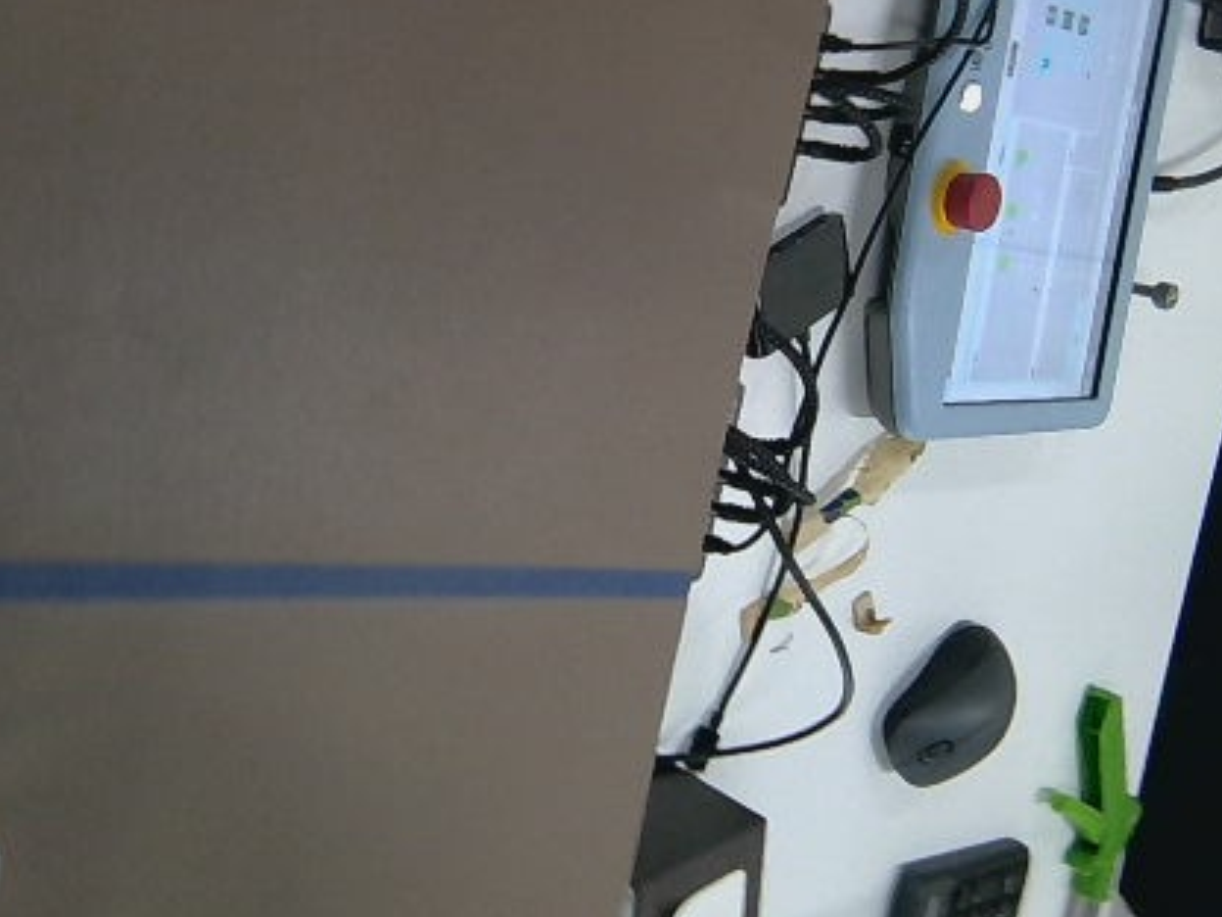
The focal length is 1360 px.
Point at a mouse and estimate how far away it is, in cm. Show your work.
Pixel: (950, 718)
Opposite edges: (903, 778), (1004, 644)
Size in the image = sqrt((1004 - 903)**2 + (778 - 644)**2) = 168 px
Physical size ~ 10.0 cm
Distance = focal length * physical size / size in the image = 1360 * 10.0 / 168 = 81.0 cm
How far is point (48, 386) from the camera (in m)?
0.319
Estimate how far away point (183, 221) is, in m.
0.333
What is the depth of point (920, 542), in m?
0.771
